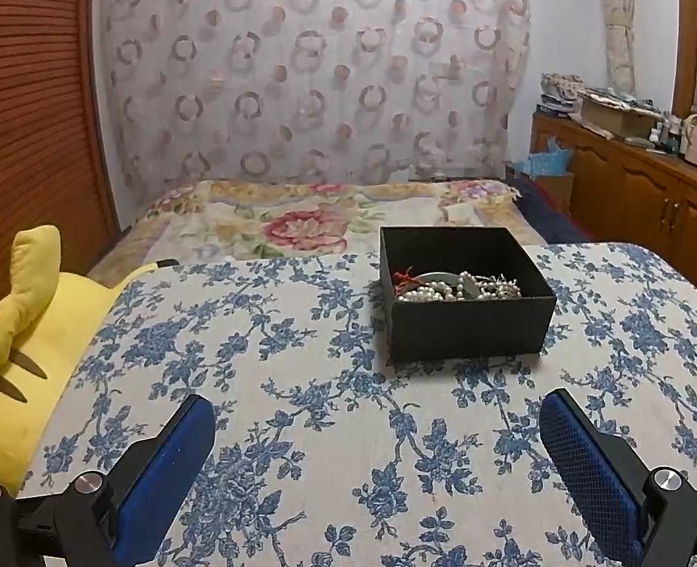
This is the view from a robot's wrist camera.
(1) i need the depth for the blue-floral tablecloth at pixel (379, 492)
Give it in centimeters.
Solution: About 21.4 cm.
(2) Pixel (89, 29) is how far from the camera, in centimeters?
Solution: Somewhere near 87.9 cm.
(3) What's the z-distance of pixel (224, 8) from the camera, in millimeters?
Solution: Approximately 1644 mm.
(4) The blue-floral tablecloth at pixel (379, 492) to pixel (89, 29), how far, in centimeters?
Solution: Close to 139.4 cm.
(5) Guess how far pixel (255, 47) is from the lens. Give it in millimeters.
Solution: Looks like 1779 mm.
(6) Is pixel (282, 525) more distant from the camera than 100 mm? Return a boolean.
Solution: true
